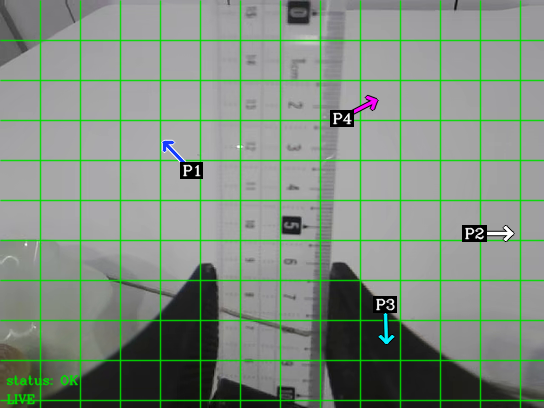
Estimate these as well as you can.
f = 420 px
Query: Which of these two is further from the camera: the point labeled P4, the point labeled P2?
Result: The point labeled P4.
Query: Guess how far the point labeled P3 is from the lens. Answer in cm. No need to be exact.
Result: 8 centimeters.
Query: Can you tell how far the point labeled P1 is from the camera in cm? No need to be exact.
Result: 48 centimeters.
